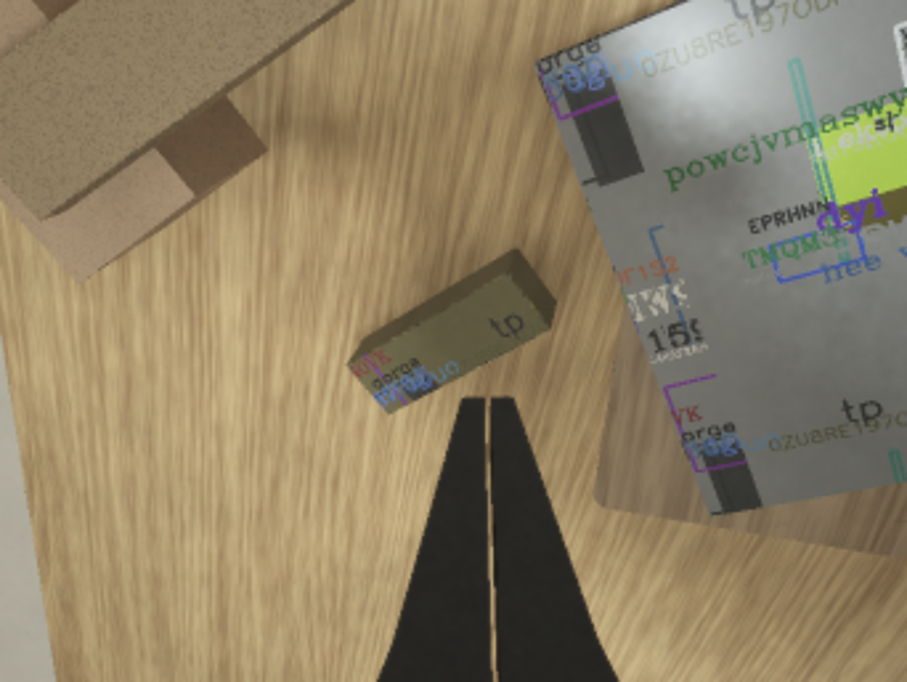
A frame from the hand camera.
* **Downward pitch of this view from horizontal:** 56°
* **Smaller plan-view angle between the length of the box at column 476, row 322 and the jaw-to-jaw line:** 37°
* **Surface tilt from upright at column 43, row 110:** 69°
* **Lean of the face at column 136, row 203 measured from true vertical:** 90°
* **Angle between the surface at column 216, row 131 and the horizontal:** 90°
